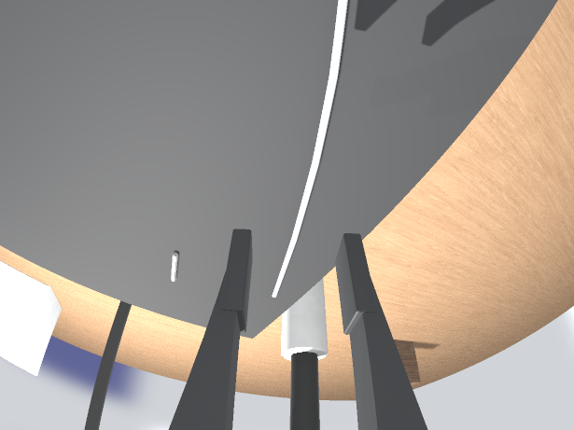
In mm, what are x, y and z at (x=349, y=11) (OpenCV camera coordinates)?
(39, -125, 141)

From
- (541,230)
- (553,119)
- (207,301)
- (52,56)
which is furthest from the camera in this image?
(541,230)

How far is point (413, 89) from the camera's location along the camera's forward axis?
0.175m

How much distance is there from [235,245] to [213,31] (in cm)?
13.9

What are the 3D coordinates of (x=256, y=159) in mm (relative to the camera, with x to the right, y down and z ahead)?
(-24, -44, 221)

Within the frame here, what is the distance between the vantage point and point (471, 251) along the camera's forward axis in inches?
50.97

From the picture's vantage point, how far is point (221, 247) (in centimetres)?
29.8

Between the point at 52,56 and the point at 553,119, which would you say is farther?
the point at 553,119

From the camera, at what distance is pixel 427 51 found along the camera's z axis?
0.507 ft

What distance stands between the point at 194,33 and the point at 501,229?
1.574 m

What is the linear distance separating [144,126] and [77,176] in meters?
0.107

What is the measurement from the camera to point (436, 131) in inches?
7.76

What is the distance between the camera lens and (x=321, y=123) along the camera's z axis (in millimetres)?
193

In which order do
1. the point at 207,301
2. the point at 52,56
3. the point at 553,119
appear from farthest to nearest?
the point at 553,119, the point at 207,301, the point at 52,56

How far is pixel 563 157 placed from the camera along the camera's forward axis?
0.846 metres

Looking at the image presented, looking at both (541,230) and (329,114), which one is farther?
(541,230)

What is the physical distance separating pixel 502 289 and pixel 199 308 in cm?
216.7

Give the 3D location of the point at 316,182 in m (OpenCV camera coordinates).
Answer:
(0.025, -0.027, 0.236)

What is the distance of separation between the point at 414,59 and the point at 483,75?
2.42 inches

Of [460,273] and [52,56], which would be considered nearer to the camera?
[52,56]

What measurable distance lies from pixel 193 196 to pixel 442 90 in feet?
0.742

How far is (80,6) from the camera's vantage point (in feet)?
0.401

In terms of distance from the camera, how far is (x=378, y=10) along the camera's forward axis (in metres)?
0.139
